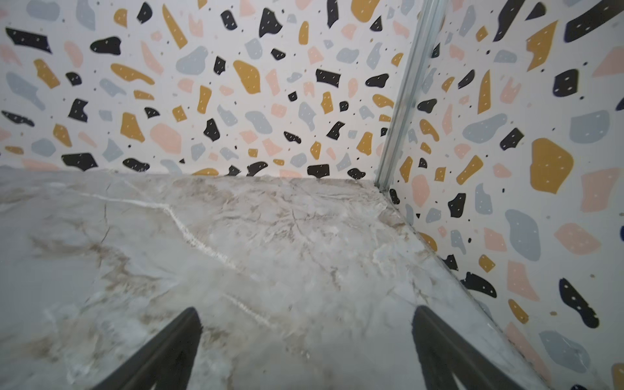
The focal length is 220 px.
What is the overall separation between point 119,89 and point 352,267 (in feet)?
1.647

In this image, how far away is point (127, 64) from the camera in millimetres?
389

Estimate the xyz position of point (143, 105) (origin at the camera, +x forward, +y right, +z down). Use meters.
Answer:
(0.420, -0.315, -0.159)

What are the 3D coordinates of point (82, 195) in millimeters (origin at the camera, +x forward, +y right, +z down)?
(355, -366, 2)

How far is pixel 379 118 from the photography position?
19.80 inches

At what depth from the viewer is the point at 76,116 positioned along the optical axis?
16.13 inches

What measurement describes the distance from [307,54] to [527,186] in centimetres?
39.9

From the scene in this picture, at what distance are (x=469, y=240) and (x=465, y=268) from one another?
4.4 centimetres

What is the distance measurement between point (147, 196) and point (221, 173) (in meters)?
0.157

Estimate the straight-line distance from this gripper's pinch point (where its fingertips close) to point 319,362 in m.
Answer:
0.137

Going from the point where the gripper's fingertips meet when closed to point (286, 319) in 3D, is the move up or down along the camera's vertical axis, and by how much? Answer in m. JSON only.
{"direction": "down", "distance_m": 0.071}

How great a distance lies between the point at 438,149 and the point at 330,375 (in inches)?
15.57

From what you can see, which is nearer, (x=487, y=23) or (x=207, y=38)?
(x=487, y=23)

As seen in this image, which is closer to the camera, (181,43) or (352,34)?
(181,43)

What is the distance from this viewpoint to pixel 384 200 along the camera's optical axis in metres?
0.460

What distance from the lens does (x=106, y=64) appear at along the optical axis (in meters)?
0.383

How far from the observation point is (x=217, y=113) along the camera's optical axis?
0.447 meters

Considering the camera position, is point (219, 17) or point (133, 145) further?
point (133, 145)

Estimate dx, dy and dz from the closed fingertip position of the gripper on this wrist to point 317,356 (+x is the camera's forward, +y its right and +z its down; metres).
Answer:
(0.106, 0.010, 0.089)

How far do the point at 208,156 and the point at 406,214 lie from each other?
0.460m

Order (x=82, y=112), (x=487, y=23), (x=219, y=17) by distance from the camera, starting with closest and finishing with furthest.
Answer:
(x=487, y=23), (x=219, y=17), (x=82, y=112)

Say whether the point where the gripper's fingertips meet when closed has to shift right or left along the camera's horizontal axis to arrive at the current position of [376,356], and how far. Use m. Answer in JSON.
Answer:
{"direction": "right", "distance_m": 0.066}

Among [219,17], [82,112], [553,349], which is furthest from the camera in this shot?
[82,112]

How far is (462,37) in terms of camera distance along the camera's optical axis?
371 mm

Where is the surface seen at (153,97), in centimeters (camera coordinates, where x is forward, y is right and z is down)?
(41.7, -29.5, -17.2)

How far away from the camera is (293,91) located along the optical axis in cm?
44.9

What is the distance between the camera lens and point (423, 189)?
1.475 feet
